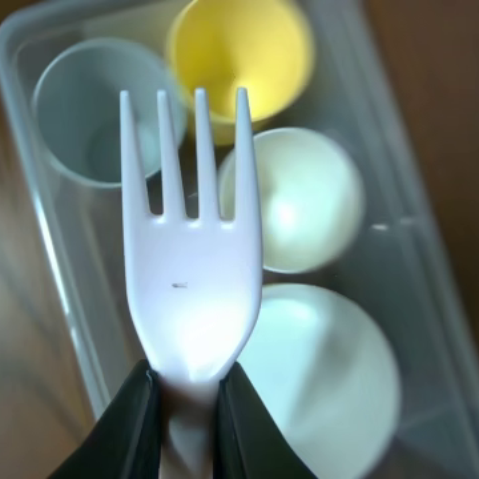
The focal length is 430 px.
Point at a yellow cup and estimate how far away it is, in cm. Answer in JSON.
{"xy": [238, 40], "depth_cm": 23.9}
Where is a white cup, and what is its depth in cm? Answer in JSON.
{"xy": [103, 67], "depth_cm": 23.1}
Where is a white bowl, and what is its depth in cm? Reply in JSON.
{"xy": [310, 181], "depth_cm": 23.0}
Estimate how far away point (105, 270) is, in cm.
29.9
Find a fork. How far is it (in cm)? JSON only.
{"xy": [185, 347], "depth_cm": 8.6}
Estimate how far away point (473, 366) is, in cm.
31.6
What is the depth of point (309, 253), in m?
0.224
